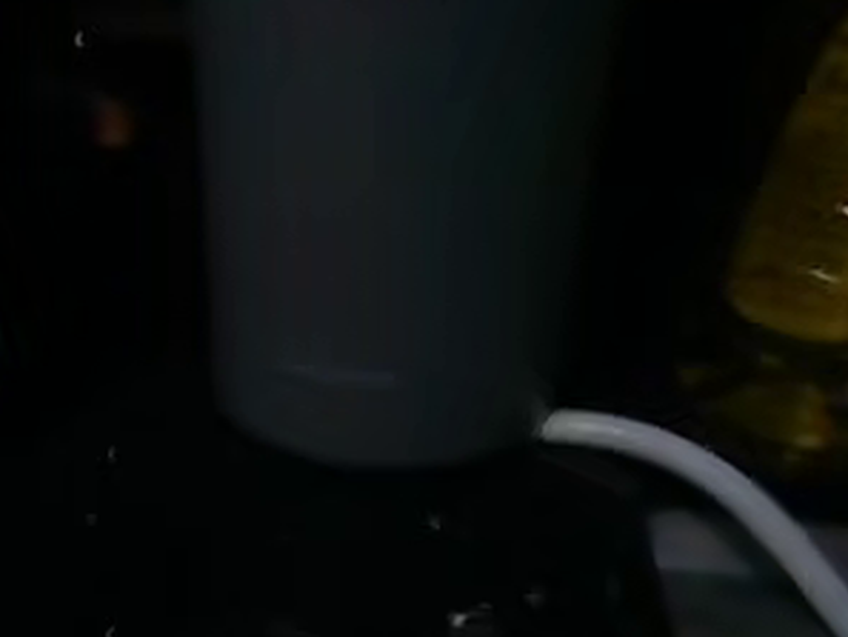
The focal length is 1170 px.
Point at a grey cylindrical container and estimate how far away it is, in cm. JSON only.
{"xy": [398, 109], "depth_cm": 27.6}
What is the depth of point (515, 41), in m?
0.271
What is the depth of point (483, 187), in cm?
29.2
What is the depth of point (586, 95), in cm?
29.7
